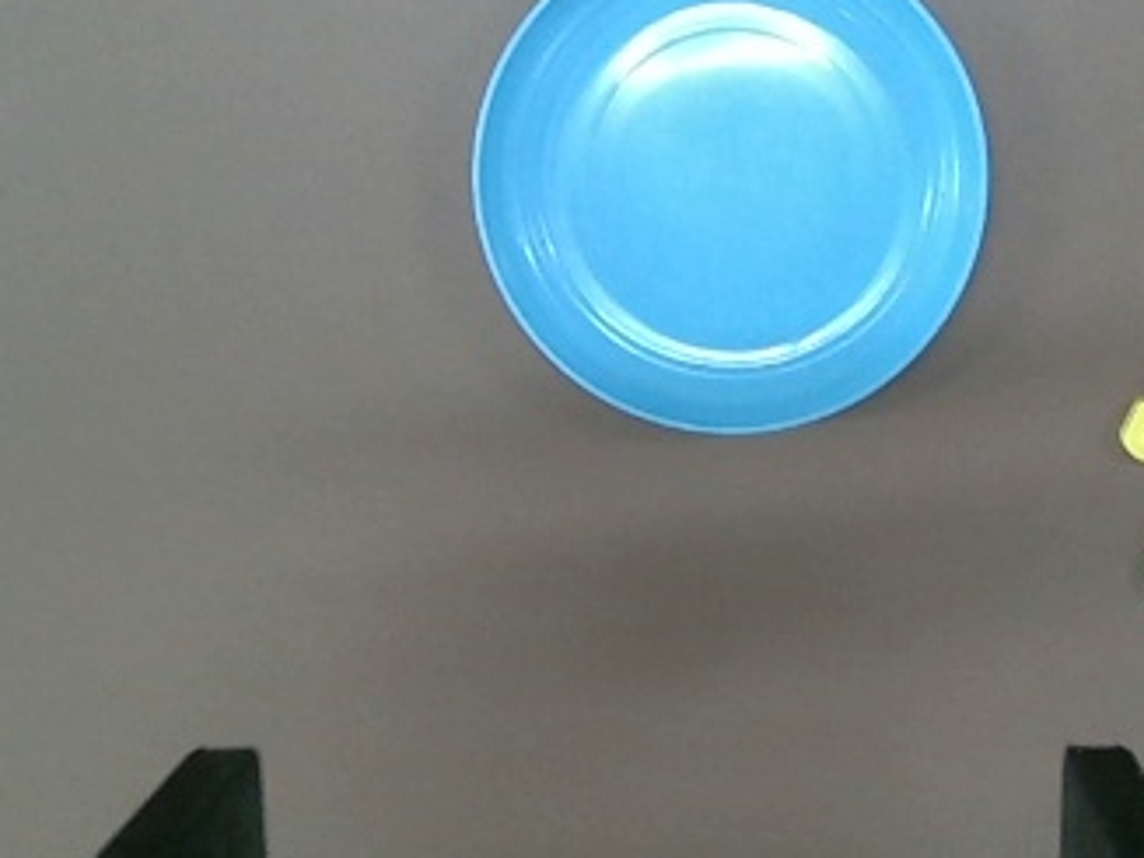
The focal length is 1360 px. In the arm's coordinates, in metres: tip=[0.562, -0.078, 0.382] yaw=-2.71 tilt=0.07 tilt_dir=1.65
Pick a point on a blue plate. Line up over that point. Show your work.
Blue plate: pixel (729, 127)
Where the gripper would land: (750, 271)
Error right in the picture: about -0.007 m
Error up in the picture: about 0.057 m
Picture right, in the arm's axes = (cos(yaw), sin(yaw)) = (cos(-2.71), sin(-2.71)) = (-0.908, -0.418)
Picture up, in the arm's axes = (-sin(yaw), cos(yaw)) = (0.418, -0.908)
Move = error right * picture right + error up * picture up = -0.007 * (-0.908, -0.418) + 0.057 * (0.418, -0.908) = (0.030, -0.049) m
Goal = tip + move = (0.562, -0.078) + (0.030, -0.049) = (0.592, -0.127) m
Distance to move = sqrt(0.030^2 + (-0.049)^2) = 0.057 m
Already lined up (within 0.02 m)? 0.057 >= 0.02, so no
